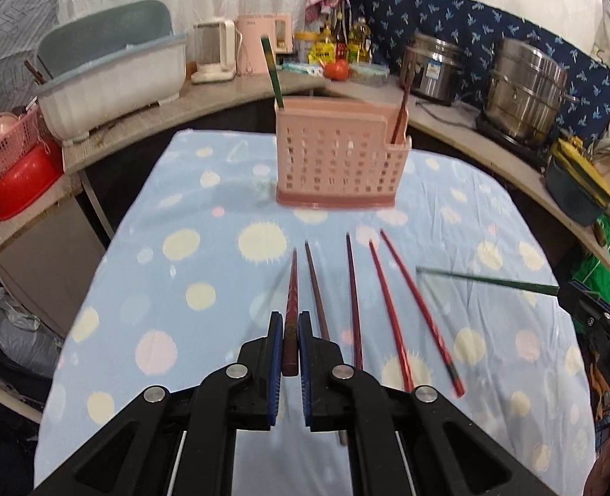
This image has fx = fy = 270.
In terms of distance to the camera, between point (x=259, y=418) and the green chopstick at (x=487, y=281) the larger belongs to the green chopstick at (x=487, y=281).
